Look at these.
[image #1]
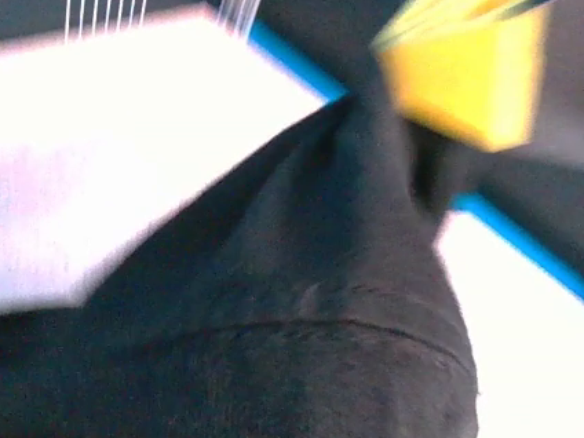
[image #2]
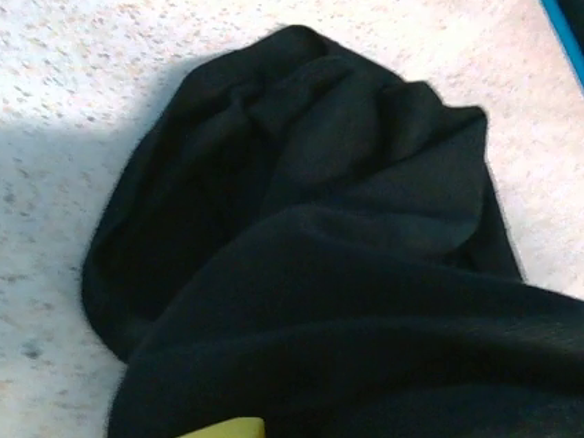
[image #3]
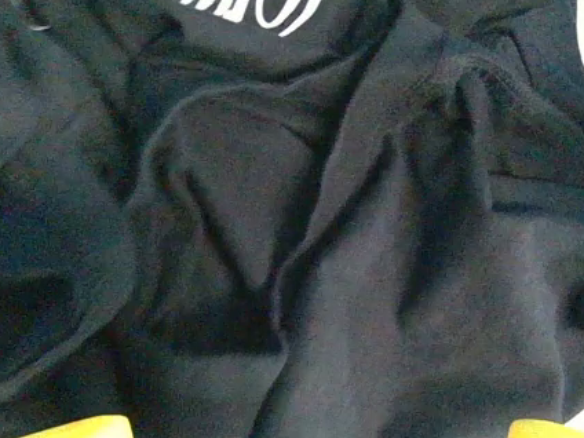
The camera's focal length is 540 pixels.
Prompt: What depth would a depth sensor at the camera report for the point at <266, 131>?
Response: 231 millimeters

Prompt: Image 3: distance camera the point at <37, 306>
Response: 137 millimeters

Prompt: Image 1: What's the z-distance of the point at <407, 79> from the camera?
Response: 145 millimeters

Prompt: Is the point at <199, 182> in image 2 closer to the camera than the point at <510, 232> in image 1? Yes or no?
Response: Yes

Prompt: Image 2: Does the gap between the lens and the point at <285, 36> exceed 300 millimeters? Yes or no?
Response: Yes

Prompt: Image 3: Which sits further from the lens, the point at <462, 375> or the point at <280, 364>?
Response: The point at <462, 375>

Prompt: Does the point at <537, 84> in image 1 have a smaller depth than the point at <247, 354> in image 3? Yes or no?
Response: Yes

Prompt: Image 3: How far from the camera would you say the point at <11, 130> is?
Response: 153 millimeters

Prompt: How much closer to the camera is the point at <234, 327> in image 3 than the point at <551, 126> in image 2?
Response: 381 millimeters

